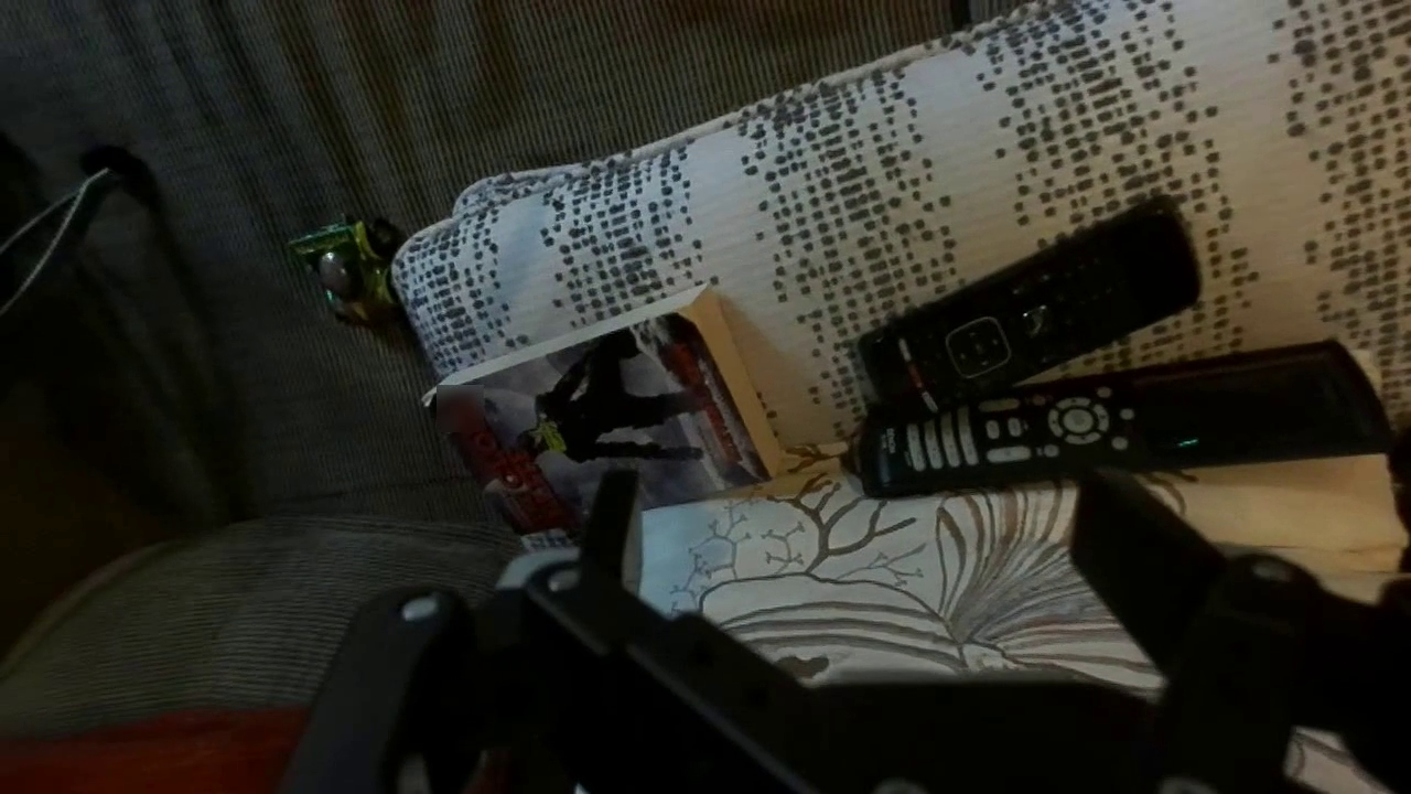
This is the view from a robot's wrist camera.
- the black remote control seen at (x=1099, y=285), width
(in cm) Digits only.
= 5
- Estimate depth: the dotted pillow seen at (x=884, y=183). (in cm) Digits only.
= 39
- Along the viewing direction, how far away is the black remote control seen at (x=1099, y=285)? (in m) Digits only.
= 0.37
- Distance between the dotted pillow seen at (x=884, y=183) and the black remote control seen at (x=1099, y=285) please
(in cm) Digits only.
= 11
